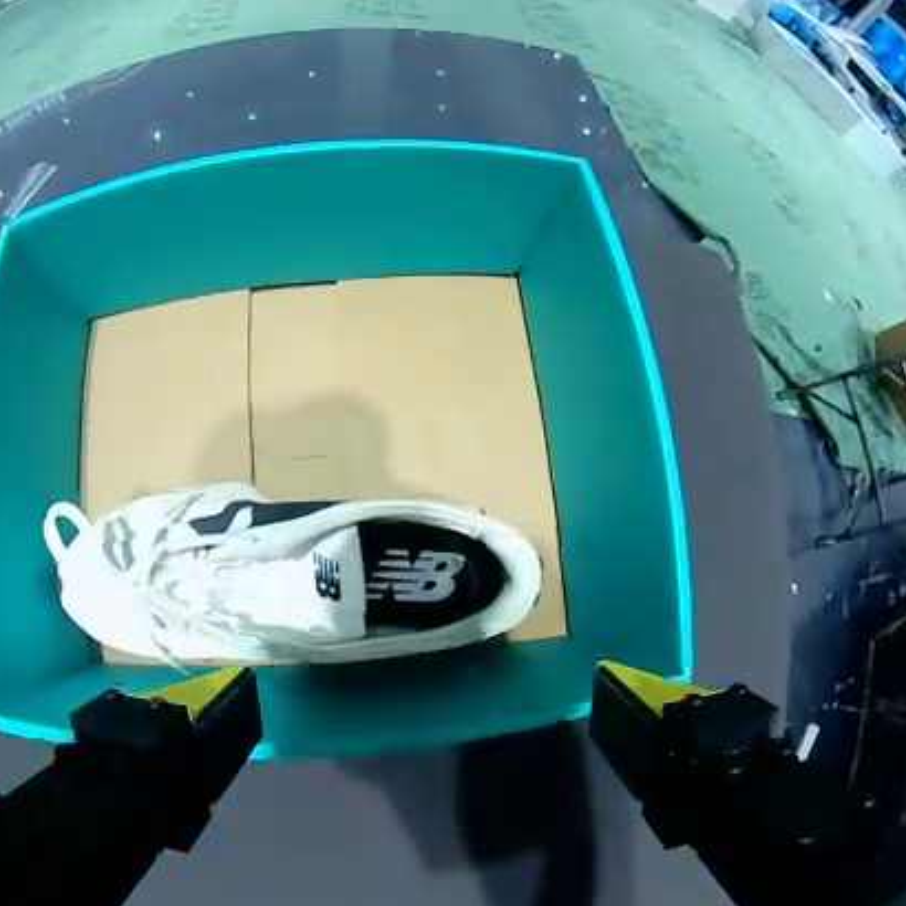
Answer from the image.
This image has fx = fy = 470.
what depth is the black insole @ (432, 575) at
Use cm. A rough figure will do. Approx. 26 cm
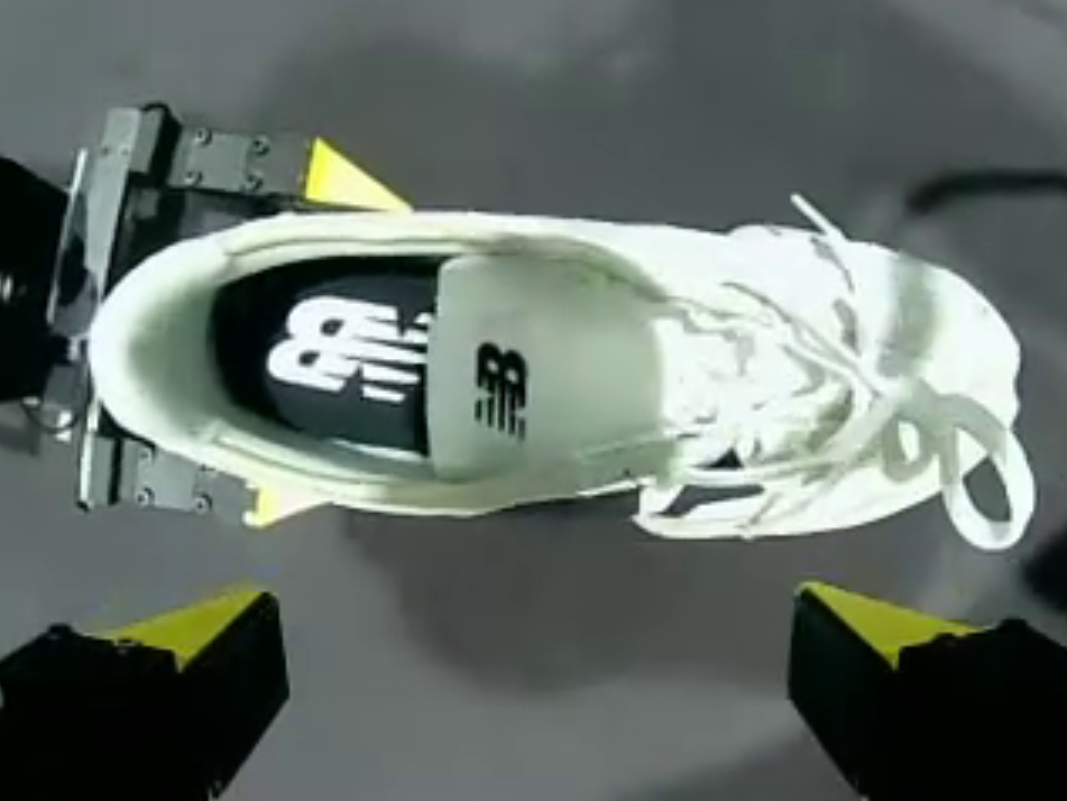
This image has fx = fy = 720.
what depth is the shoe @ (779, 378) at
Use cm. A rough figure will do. Approx. 19 cm
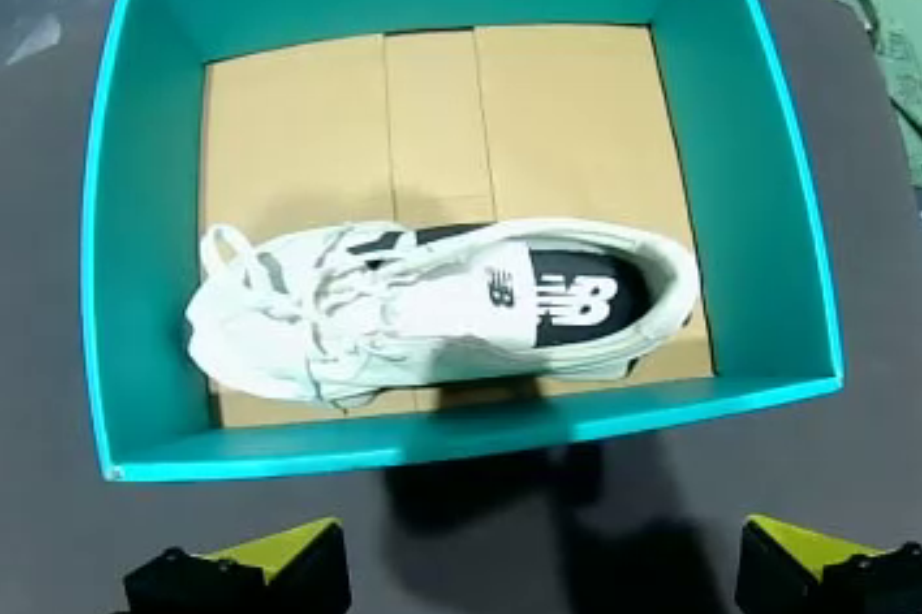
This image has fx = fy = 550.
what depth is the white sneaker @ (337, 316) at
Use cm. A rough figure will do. Approx. 26 cm
